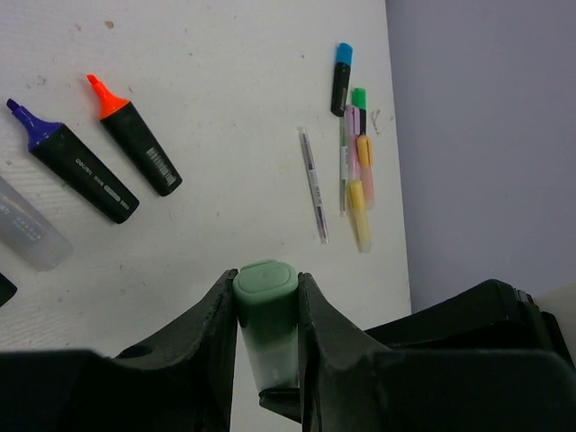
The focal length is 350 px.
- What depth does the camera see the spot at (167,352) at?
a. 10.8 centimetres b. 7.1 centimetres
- b
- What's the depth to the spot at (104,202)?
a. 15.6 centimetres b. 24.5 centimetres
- b
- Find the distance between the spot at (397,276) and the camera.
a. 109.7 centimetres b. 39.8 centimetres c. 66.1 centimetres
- c
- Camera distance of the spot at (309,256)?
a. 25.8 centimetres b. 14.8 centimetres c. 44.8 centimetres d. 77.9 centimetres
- c
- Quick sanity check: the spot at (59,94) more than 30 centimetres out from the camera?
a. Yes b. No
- b
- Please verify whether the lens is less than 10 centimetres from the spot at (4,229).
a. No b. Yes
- a
